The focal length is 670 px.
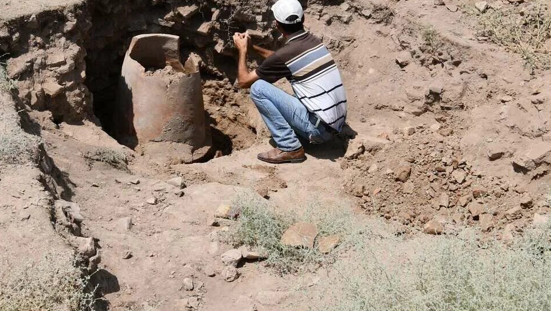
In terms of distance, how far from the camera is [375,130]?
5.95 metres

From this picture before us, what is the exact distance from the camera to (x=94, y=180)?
436cm

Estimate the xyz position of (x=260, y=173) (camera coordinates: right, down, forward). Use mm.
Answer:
(-125, 137, 5445)

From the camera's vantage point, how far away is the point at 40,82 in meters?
5.41

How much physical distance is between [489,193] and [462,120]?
92 cm

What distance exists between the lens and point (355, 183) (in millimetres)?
5186

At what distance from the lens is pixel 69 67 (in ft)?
18.7

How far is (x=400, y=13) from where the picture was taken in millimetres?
6503

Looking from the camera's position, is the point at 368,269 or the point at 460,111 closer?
the point at 368,269

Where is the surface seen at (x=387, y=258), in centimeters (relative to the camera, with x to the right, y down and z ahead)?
(57, 53, 357)

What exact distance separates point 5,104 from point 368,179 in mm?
2697

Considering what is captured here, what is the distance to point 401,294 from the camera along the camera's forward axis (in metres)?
2.87

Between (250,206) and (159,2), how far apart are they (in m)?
3.56

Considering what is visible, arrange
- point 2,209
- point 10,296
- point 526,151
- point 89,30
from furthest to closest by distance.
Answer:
point 89,30
point 526,151
point 2,209
point 10,296

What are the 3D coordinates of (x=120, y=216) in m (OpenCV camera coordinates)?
(-0.94, 0.36, 4.01)

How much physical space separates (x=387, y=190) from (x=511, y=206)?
0.85 m

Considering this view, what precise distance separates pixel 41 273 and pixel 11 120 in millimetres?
1667

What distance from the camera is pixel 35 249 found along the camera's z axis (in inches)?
119

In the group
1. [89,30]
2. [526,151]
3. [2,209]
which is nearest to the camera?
[2,209]

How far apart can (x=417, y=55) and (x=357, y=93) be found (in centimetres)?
66

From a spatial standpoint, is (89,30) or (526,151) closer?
(526,151)

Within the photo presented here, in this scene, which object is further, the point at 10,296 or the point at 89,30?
the point at 89,30

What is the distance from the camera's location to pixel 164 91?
6049 mm
